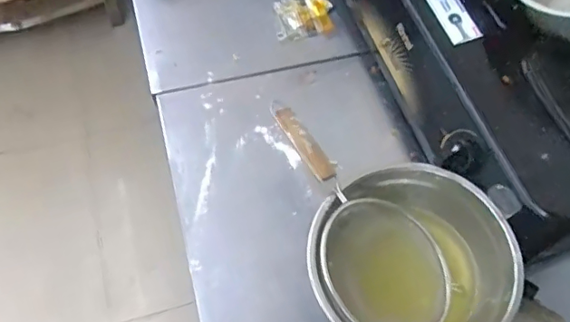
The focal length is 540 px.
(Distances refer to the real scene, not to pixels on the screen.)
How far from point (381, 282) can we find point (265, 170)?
20.1 cm

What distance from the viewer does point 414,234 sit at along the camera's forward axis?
631 millimetres

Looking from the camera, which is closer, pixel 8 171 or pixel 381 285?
pixel 381 285

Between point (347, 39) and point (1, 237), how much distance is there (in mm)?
1435

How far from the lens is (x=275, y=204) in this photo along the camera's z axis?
67.3cm

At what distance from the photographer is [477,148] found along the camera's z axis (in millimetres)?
608

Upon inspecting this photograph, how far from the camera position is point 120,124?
194.2cm

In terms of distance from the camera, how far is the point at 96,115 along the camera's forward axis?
1.919 metres

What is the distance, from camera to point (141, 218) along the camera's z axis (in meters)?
1.815

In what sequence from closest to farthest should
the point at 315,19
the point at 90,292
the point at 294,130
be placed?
1. the point at 294,130
2. the point at 315,19
3. the point at 90,292

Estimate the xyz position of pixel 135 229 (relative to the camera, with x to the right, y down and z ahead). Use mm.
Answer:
(-496, 226, 1805)

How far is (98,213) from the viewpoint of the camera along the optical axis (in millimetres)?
1823

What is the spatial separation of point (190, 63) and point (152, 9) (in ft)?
0.322

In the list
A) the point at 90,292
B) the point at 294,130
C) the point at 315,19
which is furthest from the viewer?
the point at 90,292

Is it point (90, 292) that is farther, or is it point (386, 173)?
point (90, 292)

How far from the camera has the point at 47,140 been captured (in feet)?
6.074

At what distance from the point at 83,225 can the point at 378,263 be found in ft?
4.548

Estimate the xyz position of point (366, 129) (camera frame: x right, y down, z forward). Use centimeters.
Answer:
(11.7, -4.5, 76.6)

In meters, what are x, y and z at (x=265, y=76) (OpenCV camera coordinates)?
(-0.027, -0.120, 0.765)

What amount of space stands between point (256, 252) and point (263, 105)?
0.674 ft

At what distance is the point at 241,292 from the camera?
64.2cm

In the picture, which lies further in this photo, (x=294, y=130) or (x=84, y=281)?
(x=84, y=281)

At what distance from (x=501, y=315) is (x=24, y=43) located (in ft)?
6.168
